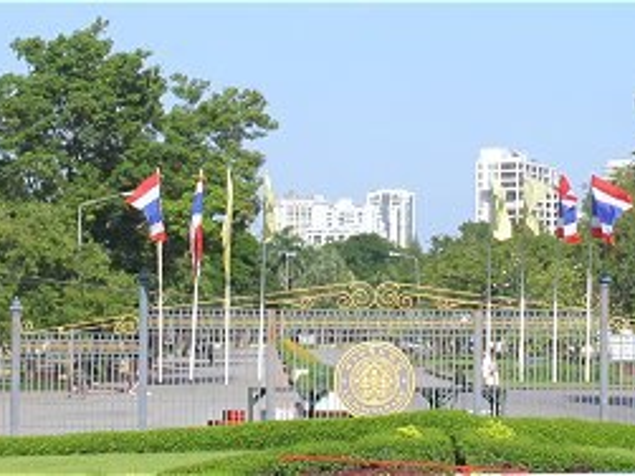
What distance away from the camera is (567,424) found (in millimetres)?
26358

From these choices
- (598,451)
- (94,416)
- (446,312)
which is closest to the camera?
(598,451)

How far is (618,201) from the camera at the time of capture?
106ft

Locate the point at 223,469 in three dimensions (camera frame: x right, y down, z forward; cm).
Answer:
(-90, 224, 2330)

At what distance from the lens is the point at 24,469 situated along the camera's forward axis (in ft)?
83.9

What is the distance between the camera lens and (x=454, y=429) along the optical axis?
25.1 meters

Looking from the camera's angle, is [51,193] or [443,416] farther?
[51,193]

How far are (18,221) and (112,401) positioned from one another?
1518 cm

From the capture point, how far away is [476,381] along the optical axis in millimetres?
28625

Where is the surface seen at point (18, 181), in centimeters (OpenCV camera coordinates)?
(-776, -148, 6282)

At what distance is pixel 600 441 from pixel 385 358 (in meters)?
3.18

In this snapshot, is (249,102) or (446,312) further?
(249,102)

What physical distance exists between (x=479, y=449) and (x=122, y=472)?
366 cm

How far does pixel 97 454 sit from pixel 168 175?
3526cm

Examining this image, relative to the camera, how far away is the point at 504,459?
23594mm

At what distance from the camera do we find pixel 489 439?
79.3 ft

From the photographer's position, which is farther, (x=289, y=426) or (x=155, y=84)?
(x=155, y=84)

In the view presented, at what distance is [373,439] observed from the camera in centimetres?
2404

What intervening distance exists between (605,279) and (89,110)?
35.2 meters

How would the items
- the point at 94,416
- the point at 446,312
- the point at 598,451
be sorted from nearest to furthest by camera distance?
the point at 598,451 < the point at 446,312 < the point at 94,416

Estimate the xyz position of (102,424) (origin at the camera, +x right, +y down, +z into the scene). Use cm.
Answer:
(-297, 257, 3338)

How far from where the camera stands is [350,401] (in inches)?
1112

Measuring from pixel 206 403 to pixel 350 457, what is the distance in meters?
18.4
